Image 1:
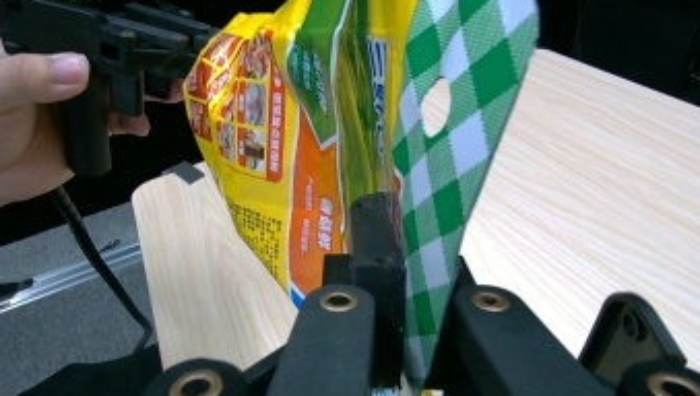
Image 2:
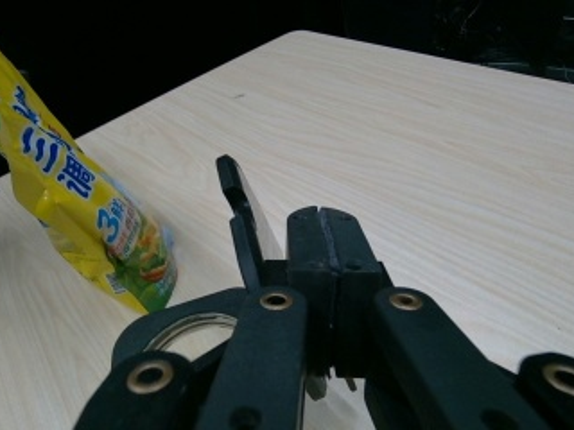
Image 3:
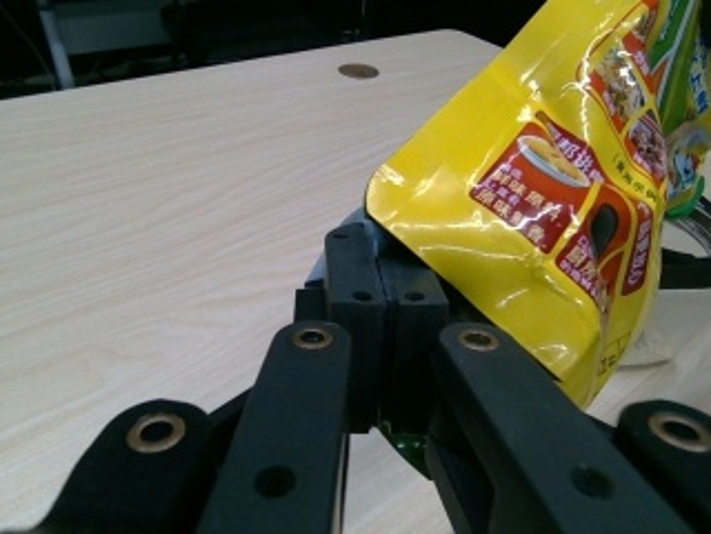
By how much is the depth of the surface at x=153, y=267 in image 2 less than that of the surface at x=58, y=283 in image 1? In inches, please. 38.6 inches
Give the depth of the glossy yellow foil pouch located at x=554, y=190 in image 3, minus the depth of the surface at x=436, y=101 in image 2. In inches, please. -13.3 inches
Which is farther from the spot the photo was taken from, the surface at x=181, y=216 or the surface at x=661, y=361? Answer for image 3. the surface at x=181, y=216
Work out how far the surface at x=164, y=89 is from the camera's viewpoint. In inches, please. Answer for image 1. 10.4 inches
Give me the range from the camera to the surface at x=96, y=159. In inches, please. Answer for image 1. 10.9 inches
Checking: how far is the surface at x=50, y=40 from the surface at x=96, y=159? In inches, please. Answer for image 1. 3.4 inches
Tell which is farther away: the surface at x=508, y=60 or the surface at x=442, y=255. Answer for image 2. the surface at x=508, y=60
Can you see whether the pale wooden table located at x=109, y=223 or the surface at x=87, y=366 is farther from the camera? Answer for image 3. the pale wooden table located at x=109, y=223
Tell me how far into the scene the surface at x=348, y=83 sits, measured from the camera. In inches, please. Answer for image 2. 19.8 inches
